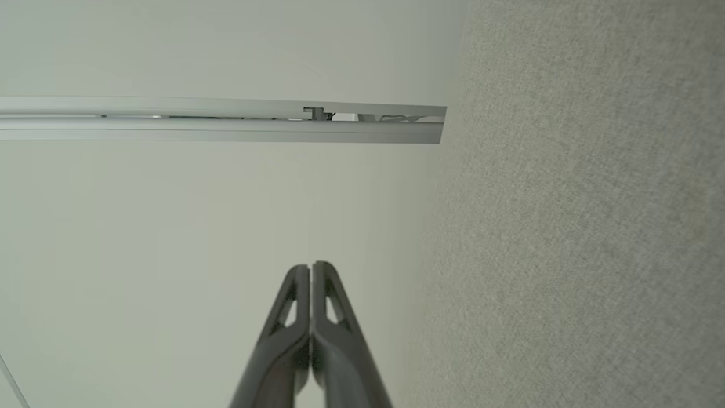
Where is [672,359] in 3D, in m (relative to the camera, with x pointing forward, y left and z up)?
(0.160, -0.121, -0.061)

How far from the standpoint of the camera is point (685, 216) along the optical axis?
0.16 metres

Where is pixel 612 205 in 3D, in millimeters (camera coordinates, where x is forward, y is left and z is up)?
(199, -117, -2)

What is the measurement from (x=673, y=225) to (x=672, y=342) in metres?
0.05

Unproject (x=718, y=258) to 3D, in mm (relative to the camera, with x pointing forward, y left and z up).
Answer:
(149, -125, -20)

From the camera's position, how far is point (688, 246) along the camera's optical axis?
16.1cm

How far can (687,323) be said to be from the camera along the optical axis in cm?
15.6

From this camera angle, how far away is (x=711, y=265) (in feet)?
0.49

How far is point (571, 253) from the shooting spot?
222 millimetres

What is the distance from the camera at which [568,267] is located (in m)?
0.22

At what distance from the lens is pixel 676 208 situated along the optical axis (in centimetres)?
16.8

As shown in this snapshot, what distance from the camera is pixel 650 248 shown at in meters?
0.18

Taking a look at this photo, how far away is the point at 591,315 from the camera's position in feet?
0.67
